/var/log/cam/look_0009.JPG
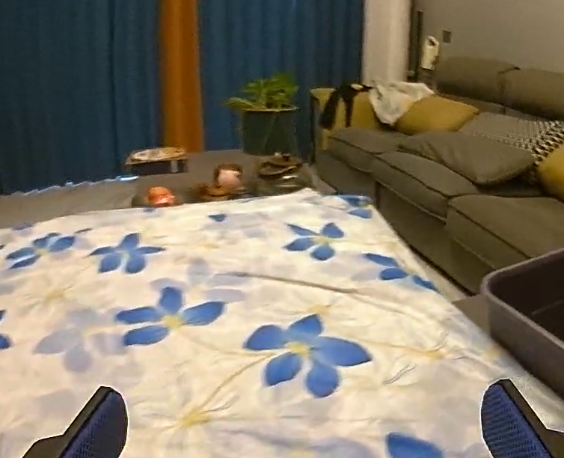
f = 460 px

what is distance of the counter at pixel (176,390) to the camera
The z-distance from the camera to the counter at pixel (176,390) is 12 in.
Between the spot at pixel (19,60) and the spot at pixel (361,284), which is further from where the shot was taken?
Looking at the spot at pixel (361,284) and the spot at pixel (19,60), the one further back is the spot at pixel (19,60).
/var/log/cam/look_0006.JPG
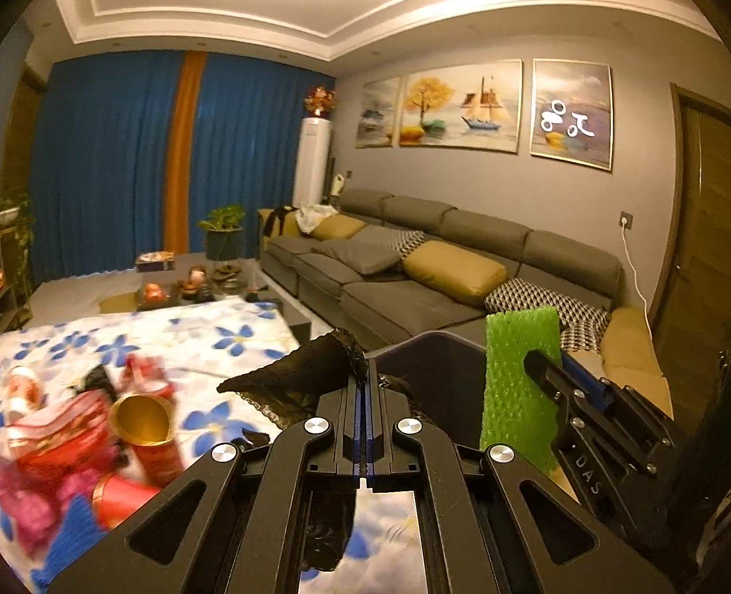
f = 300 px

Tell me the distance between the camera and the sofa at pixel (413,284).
The sofa at pixel (413,284) has a depth from the camera of 71 in.
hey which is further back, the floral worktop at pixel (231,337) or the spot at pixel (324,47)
Of the floral worktop at pixel (231,337) and the spot at pixel (324,47), the one farther from the camera is the spot at pixel (324,47).
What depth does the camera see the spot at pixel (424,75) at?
In this image, the depth of the spot at pixel (424,75) is roughly 82 in.
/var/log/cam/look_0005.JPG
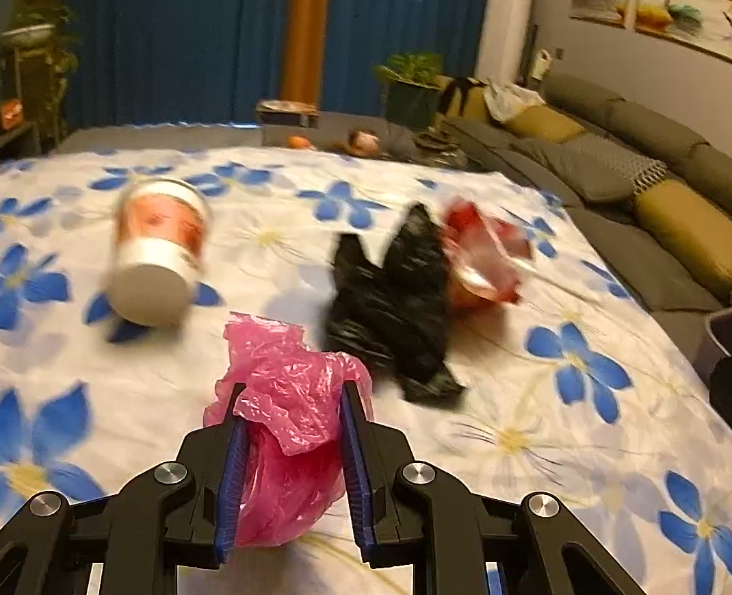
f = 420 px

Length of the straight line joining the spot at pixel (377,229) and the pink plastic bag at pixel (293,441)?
Going straight from the spot at pixel (377,229) to the pink plastic bag at pixel (293,441) covers 12 in.
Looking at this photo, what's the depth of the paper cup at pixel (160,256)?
The depth of the paper cup at pixel (160,256) is 8 in.
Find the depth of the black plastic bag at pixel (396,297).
Seen from the camera, the black plastic bag at pixel (396,297) lies at a depth of 9 in.
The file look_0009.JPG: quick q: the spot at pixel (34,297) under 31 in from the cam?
Yes.
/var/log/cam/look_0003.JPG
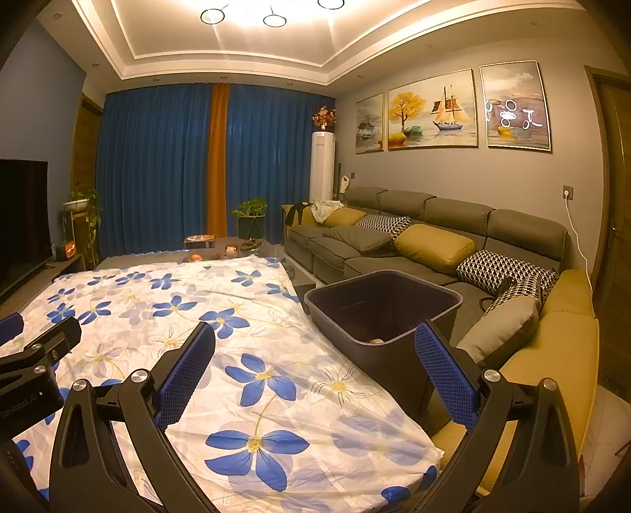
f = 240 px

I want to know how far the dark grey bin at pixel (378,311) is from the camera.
Looking through the camera, the dark grey bin at pixel (378,311) is about 22 in away.
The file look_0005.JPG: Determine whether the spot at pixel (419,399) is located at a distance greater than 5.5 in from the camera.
Yes.
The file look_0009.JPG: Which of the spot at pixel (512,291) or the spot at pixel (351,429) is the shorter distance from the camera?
Of the spot at pixel (351,429) and the spot at pixel (512,291), the one nearer the lens is the spot at pixel (351,429).
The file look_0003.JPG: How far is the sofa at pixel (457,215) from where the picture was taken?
Relative to the camera, the sofa at pixel (457,215) sits at a depth of 65 in.
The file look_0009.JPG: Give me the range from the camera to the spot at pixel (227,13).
The camera is separated from the spot at pixel (227,13) by 117 in.
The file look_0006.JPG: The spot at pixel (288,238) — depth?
By my estimate, the spot at pixel (288,238) is 99 in from the camera.
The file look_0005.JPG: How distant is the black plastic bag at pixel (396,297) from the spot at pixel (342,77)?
The vector from the spot at pixel (342,77) to the black plastic bag at pixel (396,297) has a length of 120 in.
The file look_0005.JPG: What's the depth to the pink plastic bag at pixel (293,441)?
From where the picture was taken, the pink plastic bag at pixel (293,441) is about 4 in away.
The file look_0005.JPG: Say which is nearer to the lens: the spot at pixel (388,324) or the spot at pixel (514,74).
Comparing how far the spot at pixel (388,324) and the spot at pixel (514,74) are from the camera, the nearer is the spot at pixel (388,324).
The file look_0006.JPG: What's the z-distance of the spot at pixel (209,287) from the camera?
Relative to the camera, the spot at pixel (209,287) sits at a depth of 42 in.
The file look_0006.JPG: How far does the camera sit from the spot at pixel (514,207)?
The scene depth at the spot at pixel (514,207) is 69 in.
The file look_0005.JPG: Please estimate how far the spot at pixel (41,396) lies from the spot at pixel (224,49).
The real-world distance between the spot at pixel (41,396) and the spot at pixel (224,49) is approximately 120 in.
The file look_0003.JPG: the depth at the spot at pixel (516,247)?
The distance from the camera to the spot at pixel (516,247) is 48 in.
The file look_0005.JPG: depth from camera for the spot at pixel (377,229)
By my estimate, the spot at pixel (377,229) is 15 in from the camera.
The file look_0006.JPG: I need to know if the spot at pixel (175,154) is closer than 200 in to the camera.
Yes.
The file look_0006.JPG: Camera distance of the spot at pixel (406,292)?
The spot at pixel (406,292) appears at a camera distance of 66 in.
